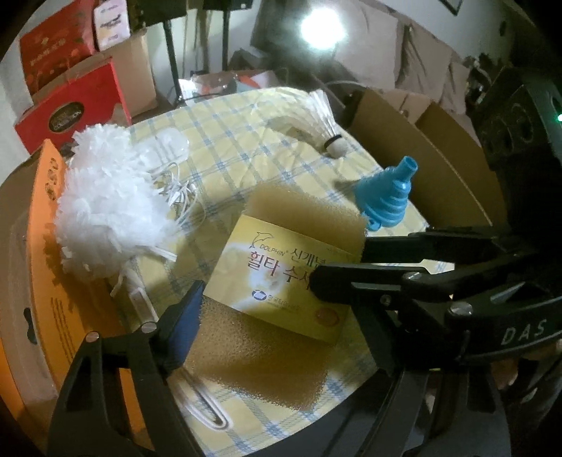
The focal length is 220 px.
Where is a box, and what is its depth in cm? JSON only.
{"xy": [455, 189], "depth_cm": 20.7}
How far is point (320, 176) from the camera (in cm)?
23.7
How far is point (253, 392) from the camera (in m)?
0.082
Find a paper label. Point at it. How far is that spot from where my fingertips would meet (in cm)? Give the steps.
Where the fingertips would meet: at (278, 283), depth ≈ 13.1 cm
Paper label: at (266, 264), depth ≈ 10.9 cm
Forward = object depth - fingertip depth = 10.9 - 13.1 = -2.2 cm
Right of the fingertips ≈ -0.6 cm
Down from the fingertips ≈ -1.6 cm
Straight-line distance = √(forward² + right² + down²) = √((-2.2)² + (-0.6)² + (-1.6)²) = 2.8 cm
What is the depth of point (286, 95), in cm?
31.8
